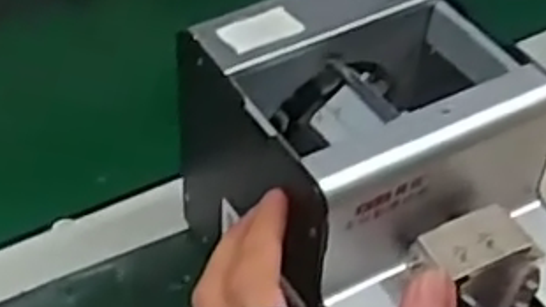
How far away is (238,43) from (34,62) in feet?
1.652

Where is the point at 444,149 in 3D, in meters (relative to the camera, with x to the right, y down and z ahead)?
(0.070, -0.002, 0.419)

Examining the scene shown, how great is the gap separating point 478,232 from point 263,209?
9.5 centimetres

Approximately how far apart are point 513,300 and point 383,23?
0.454 feet

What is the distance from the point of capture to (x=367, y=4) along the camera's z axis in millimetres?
471

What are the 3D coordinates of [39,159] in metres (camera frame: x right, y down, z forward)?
(-0.239, 0.006, 1.011)

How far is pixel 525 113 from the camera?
0.436 meters

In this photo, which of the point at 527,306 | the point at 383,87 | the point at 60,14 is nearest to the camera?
the point at 527,306

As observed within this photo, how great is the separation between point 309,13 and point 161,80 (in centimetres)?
55.3

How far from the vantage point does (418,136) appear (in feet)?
1.367

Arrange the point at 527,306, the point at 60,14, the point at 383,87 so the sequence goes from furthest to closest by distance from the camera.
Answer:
1. the point at 60,14
2. the point at 383,87
3. the point at 527,306

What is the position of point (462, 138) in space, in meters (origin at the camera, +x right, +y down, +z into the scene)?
(0.078, -0.006, 0.423)

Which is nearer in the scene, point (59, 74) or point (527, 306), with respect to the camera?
point (527, 306)

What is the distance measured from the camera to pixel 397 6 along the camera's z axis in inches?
18.69

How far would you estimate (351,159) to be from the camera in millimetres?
405

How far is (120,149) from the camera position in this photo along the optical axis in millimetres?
1040

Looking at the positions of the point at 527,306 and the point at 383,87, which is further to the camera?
the point at 383,87

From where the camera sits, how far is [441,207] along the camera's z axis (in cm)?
44.5

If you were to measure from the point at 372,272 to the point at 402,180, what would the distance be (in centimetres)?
5.0

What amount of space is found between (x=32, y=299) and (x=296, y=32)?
196 mm

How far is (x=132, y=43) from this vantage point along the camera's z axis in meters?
0.950

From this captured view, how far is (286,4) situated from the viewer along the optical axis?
1.537ft
